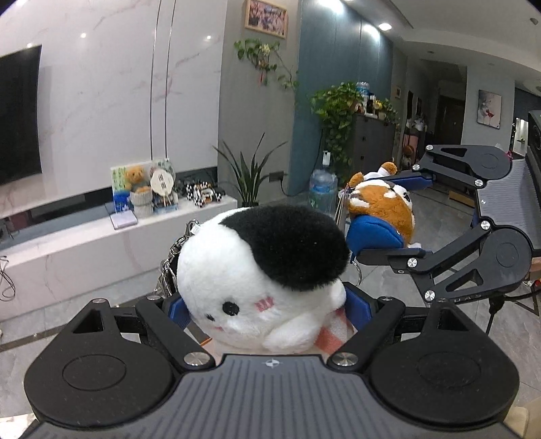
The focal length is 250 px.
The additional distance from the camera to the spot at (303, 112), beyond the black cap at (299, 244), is 206.2 centimeters.
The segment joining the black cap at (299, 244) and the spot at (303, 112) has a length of 232.9 centimeters.
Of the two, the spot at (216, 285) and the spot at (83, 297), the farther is the spot at (83, 297).
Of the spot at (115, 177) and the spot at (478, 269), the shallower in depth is the spot at (478, 269).
